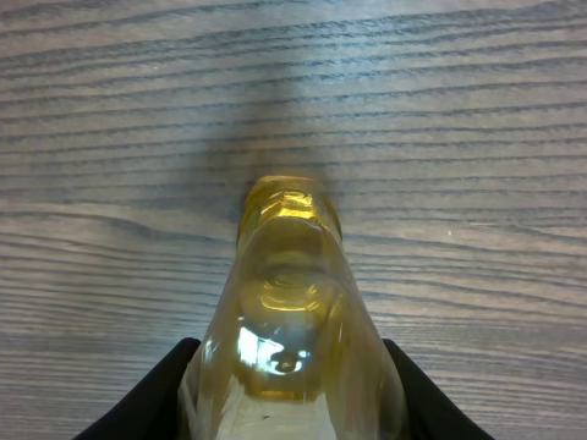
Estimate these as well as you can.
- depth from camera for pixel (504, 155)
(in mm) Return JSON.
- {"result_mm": 189}
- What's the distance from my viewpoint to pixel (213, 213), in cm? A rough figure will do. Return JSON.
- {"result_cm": 19}
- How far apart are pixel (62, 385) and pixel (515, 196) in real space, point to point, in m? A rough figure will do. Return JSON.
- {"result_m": 0.26}
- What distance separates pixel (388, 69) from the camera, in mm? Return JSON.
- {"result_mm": 176}
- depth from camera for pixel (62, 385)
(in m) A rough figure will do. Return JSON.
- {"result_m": 0.21}
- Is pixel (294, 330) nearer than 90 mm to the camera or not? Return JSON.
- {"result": true}
